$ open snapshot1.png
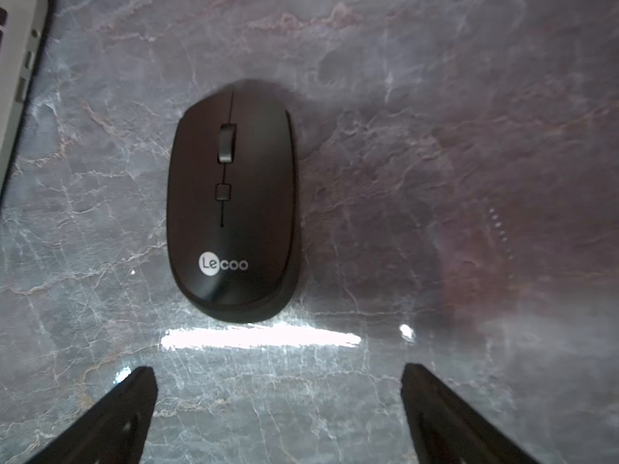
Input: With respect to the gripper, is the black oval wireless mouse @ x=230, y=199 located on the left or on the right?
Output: left
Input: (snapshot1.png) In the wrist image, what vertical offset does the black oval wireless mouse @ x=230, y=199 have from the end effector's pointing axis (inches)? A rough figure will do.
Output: up 2 inches
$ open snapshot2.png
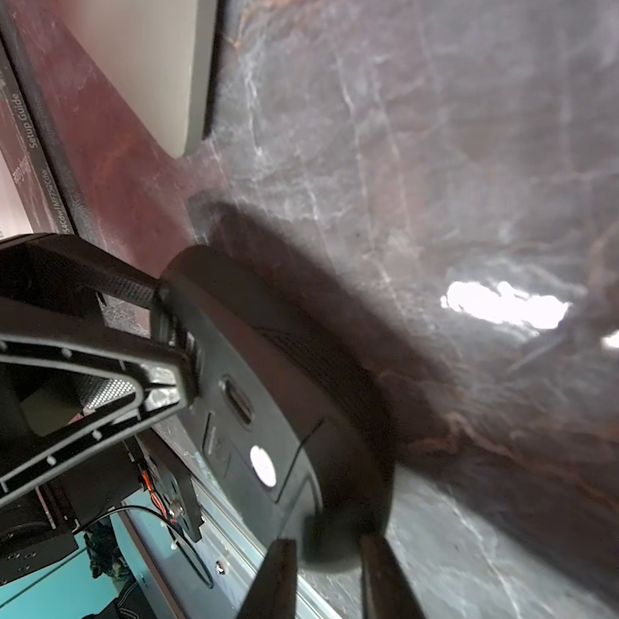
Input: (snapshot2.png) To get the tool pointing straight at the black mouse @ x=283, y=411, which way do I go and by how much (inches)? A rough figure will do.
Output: left 0 inches / up 1 inch
